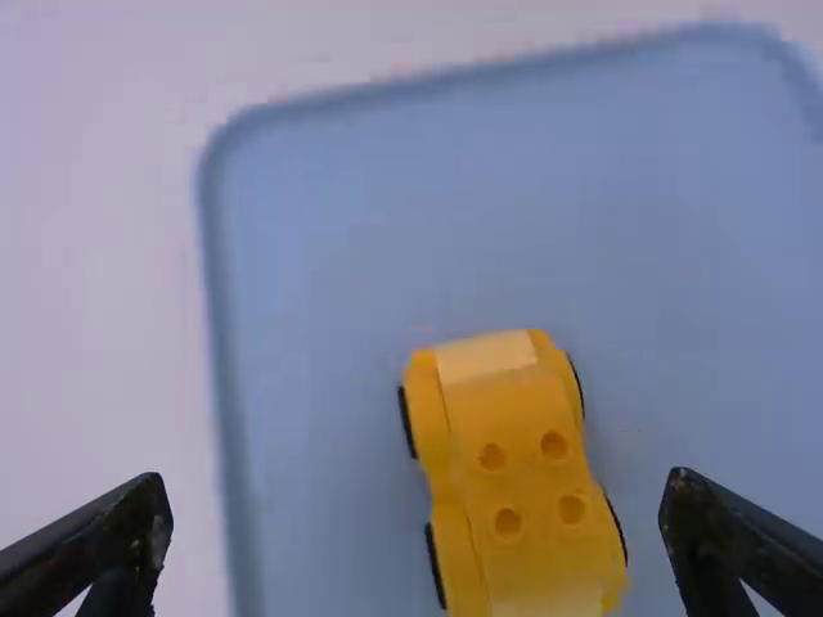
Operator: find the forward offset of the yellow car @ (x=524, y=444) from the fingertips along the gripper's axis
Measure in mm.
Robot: about 34 mm
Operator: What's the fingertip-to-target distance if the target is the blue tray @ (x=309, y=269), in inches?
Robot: about 5.2 in
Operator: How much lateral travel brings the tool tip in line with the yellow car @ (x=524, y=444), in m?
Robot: right by 0.028 m
